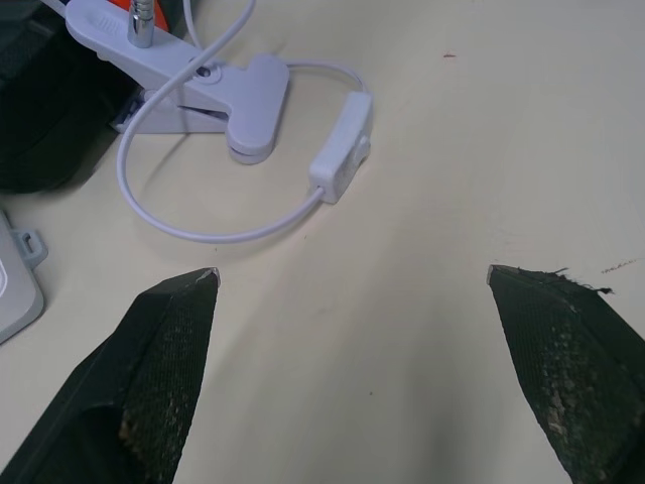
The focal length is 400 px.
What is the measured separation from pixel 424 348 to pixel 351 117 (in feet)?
0.39

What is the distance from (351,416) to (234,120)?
15.9cm

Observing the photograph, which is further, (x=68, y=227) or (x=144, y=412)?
(x=68, y=227)

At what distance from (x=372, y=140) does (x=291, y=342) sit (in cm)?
12.0

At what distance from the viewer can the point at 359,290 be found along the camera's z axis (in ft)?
0.60

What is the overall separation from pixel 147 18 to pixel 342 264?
5.65 inches

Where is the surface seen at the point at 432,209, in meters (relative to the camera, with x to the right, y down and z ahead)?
(0.056, -0.017, 0.201)

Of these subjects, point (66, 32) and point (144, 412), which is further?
point (66, 32)

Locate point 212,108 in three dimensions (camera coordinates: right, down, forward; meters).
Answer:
(-0.061, -0.075, 0.218)

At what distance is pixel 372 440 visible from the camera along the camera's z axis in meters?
0.15

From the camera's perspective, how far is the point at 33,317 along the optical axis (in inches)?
7.67

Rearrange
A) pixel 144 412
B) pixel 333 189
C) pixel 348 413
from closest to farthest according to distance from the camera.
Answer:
1. pixel 144 412
2. pixel 348 413
3. pixel 333 189

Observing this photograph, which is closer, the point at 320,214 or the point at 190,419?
the point at 190,419

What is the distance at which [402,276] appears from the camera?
0.18 metres

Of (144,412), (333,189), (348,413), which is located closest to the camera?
(144,412)

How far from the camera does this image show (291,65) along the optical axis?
0.26 meters

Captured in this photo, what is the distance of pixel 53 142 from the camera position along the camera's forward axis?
0.20 meters

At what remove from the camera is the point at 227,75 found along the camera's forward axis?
220mm

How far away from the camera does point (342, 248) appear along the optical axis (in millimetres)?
195

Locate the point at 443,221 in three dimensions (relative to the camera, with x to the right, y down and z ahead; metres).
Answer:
(0.060, -0.011, 0.197)

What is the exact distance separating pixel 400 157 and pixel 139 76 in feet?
0.46

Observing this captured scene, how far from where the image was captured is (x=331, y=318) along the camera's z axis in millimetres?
180
